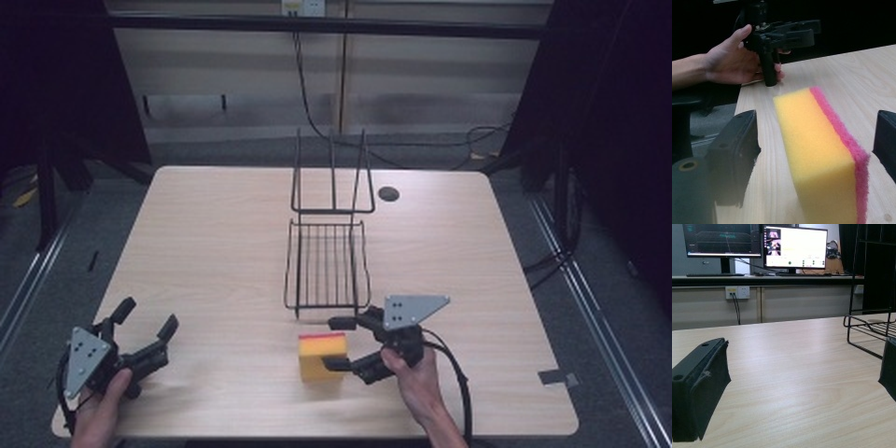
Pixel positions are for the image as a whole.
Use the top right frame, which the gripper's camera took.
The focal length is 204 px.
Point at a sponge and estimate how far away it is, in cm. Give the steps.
Position in the image: (820, 150)
Edge pixels: (790, 166), (862, 149)
Size in the image = √((862 − 790)² + (166 − 149)²) = 74 px
Actual size ≈ 3.1 cm
Depth = focal length × actual size ÷ size in the image = 204 × 3.1 ÷ 74 = 8.5 cm
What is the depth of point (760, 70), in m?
0.41
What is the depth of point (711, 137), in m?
1.36
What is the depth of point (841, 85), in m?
0.36
